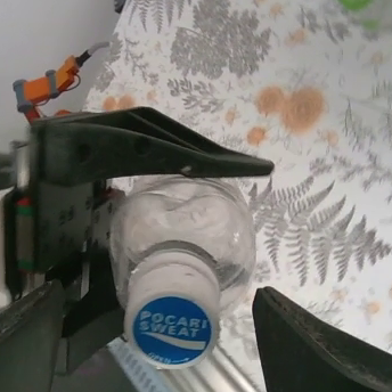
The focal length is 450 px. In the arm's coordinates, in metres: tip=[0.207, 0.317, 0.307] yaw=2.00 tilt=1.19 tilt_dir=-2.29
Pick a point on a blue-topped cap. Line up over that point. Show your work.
Blue-topped cap: pixel (171, 326)
Spot straight below the gripper: (157, 292)
Error right in the image ≈ 0.013 m
Error up in the image ≈ -0.010 m
Image right, in the arm's axes = (cos(yaw), sin(yaw)) = (cos(2.00), sin(2.00)) = (-0.416, 0.909)
Image up, in the arm's axes = (-sin(yaw), cos(yaw)) = (-0.909, -0.416)
Move = error right * image right + error up * image up = 0.013 * (-0.416, 0.909) + (-0.010) * (-0.909, -0.416) = (0.004, 0.016) m
Target = tip + move = (0.207, 0.317) + (0.004, 0.016) = (0.211, 0.333) m
Length of the move = sqrt(0.004^2 + 0.016^2) = 0.016 m
Already lined up (within 0.02 m)? 0.016 < 0.02, so yes
